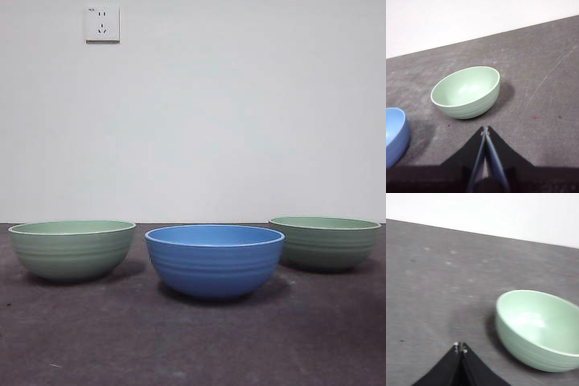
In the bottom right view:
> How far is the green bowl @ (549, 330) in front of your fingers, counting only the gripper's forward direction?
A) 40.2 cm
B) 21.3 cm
B
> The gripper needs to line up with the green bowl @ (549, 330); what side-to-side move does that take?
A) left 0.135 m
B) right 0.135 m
B
